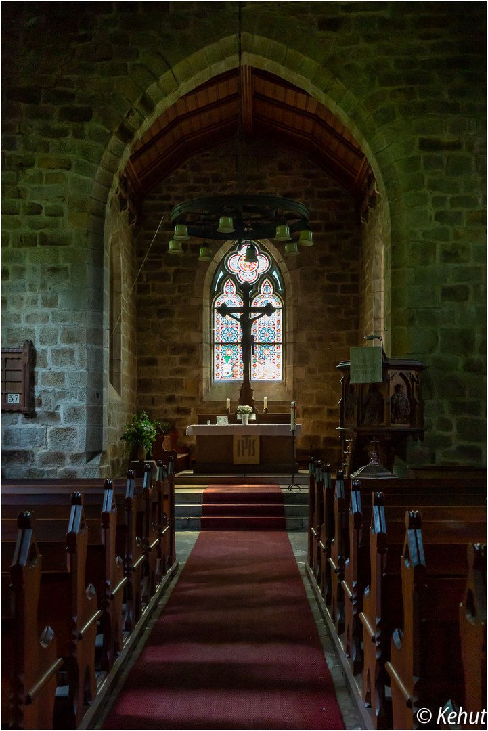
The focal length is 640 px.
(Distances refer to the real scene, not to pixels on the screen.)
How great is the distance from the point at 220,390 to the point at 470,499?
23.7 feet

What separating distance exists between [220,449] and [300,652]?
5.71 meters

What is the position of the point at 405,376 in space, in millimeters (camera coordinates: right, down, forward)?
(1558, 108, 6188)

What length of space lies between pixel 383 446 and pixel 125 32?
16.9ft

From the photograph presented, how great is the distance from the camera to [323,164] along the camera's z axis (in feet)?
34.1

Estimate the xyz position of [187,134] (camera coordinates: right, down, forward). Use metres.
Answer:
(-0.87, -3.53, 9.80)

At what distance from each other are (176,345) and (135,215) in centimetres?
216

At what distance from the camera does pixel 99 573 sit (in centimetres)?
259

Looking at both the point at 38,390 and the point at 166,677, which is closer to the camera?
the point at 166,677

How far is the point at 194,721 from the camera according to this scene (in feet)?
7.35

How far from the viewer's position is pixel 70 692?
2.13m

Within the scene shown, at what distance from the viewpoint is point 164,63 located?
22.7ft

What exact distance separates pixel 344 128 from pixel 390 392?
4.38 meters

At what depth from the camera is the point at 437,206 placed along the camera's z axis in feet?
22.5

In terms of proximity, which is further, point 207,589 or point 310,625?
point 207,589

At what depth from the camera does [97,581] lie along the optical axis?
8.53 ft

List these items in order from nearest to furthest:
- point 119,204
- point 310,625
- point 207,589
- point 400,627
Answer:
point 400,627 < point 310,625 < point 207,589 < point 119,204

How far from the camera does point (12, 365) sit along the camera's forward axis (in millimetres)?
6840

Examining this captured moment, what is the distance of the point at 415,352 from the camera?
22.1 feet

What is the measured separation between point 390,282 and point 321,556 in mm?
3971

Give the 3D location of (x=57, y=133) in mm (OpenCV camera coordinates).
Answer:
(-2023, -2517, 6957)

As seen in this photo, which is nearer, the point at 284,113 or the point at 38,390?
the point at 38,390

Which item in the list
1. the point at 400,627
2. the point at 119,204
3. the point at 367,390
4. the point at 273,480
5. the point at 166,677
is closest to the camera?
the point at 400,627
